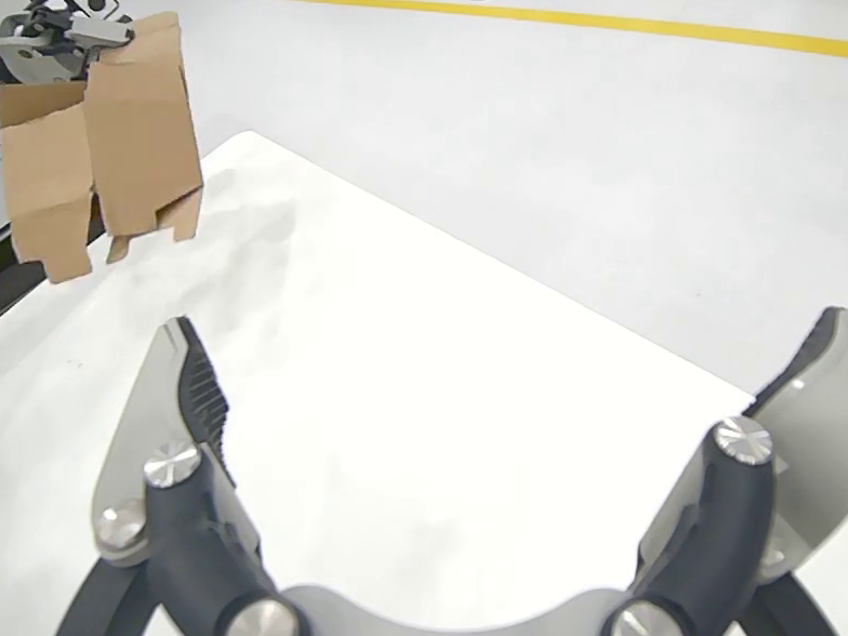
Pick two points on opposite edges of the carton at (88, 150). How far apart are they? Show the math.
True size: about 15.5 cm
Opposite edges: (3, 164), (193, 135)
Size in pixels = sqrt((193 - 3)^2 + (164 - 135)^2) = 192 px
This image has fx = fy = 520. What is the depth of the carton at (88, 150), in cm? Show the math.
Depth = focal length * true size / size in pixels = 520 * 15.5 / 192 = 42.0 cm
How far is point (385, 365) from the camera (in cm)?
41.9
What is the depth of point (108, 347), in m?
0.518
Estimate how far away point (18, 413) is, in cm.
49.0
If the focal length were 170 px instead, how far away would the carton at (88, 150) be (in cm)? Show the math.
Depth = focal length * true size / size in pixels = 170 * 15.5 / 192 = 13.7 cm
